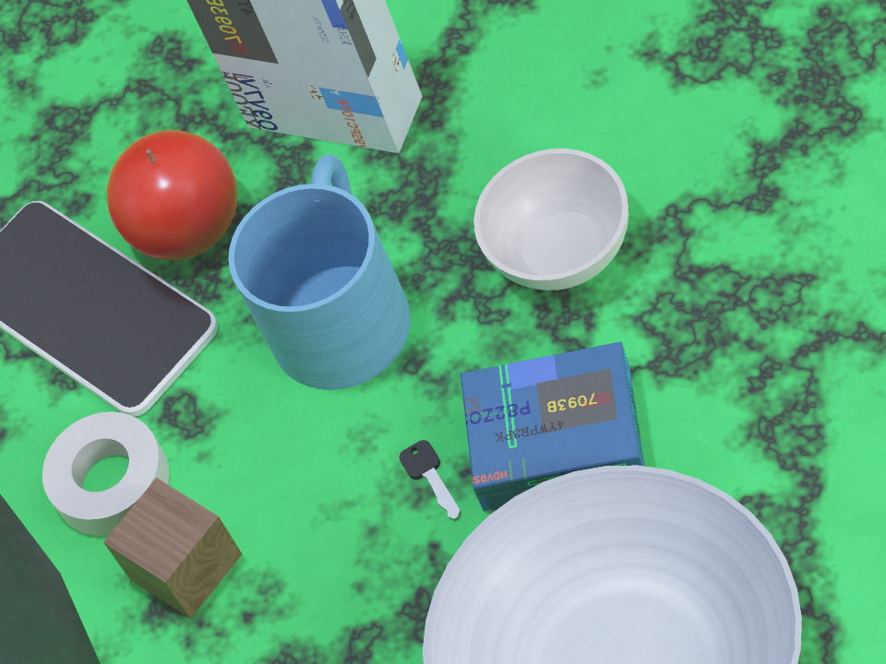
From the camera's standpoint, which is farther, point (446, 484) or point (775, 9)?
point (775, 9)

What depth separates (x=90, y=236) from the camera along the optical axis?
5.241 feet

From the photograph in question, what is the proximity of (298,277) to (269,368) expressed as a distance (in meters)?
0.054

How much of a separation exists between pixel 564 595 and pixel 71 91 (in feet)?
1.504

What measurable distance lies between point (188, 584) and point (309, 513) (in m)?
0.077

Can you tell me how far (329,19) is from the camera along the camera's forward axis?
1.490 metres

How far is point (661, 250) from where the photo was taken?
1.519 metres

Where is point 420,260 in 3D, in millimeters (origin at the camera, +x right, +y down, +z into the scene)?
(-12, -39, 1550)

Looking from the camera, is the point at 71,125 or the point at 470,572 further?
the point at 71,125

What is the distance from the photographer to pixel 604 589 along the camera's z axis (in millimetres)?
1419

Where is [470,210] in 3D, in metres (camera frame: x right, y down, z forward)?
(0.015, -0.066, 1.560)

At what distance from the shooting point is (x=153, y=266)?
1.587 metres

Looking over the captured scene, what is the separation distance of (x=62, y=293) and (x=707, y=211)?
0.360 m

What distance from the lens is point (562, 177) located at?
153.5cm

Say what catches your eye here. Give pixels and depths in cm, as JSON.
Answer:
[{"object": "bowl", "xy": [552, 219], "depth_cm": 154.0}]

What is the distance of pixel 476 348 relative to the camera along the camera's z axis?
1.513 metres

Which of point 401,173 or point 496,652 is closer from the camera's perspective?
point 496,652

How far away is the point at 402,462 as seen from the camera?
1483 mm
